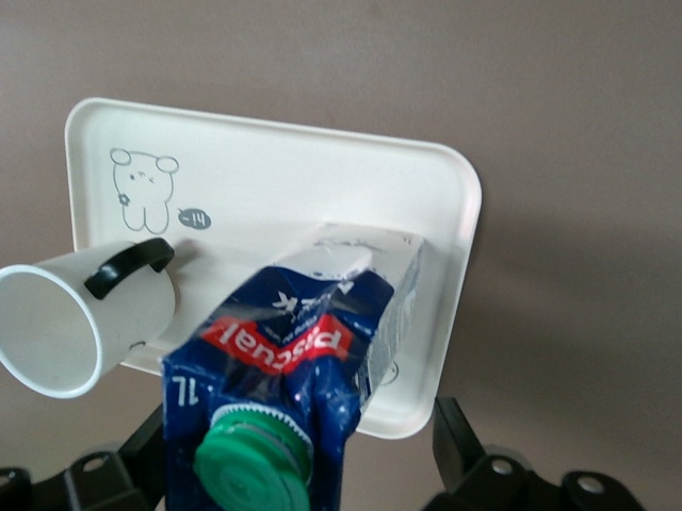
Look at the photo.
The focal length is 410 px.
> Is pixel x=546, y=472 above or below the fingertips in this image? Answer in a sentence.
Pixel x=546, y=472 appears below the fingertips in the image.
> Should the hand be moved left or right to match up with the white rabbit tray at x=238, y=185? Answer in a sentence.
Compared with the jaws, the white rabbit tray at x=238, y=185 is off to the left.
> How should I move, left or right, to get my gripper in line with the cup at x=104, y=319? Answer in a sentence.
To center on the cup at x=104, y=319, the arm must translate left.
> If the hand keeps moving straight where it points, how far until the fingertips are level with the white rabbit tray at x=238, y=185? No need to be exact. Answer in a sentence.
Counting only the direction the gripper points, the white rabbit tray at x=238, y=185 is ahead of the jaw tips by 15 cm.
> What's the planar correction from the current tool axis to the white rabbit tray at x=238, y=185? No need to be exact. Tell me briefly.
It's 6 cm left and 10 cm up.
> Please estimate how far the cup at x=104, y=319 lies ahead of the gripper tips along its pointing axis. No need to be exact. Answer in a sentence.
The forward distance from the fingertips along the gripper's axis to the cup at x=104, y=319 is 10 cm.
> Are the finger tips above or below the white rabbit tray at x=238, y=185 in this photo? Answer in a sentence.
In the photo, the finger tips are below the white rabbit tray at x=238, y=185.
